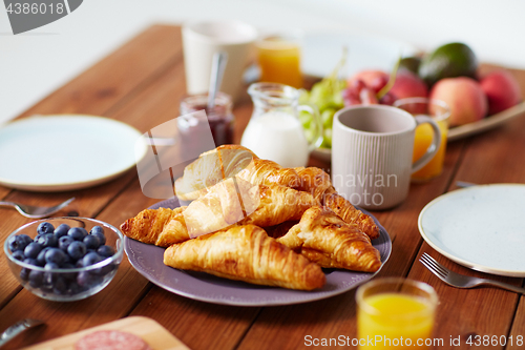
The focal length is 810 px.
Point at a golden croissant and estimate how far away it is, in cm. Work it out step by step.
Location: (219, 212)
Opposite edges: (123, 231), (310, 196)
Apparent size = sqrt((310 - 123)**2 + (231 - 196)**2) = 190 px
Real size ~ 19.1 cm
Distance = focal length * real size / apparent size = 810 * 19.1 / 190 = 81.4 cm
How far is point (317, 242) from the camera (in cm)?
78.7
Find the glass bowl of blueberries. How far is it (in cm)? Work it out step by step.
Location: (64, 256)
Opposite edges: (7, 259), (122, 254)
Apparent size = sqrt((122 - 7)**2 + (259 - 254)**2) = 115 px
Real size ~ 10.8 cm
Distance = focal length * real size / apparent size = 810 * 10.8 / 115 = 76.1 cm
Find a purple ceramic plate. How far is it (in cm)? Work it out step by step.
Location: (239, 289)
Opposite edges: (130, 262), (370, 279)
Apparent size = sqrt((370 - 130)**2 + (279 - 262)**2) = 241 px
Real size ~ 23.0 cm
Distance = focal length * real size / apparent size = 810 * 23.0 / 241 = 77.3 cm
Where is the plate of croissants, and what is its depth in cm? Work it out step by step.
Location: (255, 233)
Opposite edges: (121, 227), (390, 242)
Apparent size = sqrt((390 - 121)**2 + (242 - 227)**2) = 269 px
Real size ~ 26.5 cm
Distance = focal length * real size / apparent size = 810 * 26.5 / 269 = 79.8 cm
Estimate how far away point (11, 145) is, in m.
1.09
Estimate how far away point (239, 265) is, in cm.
76.2
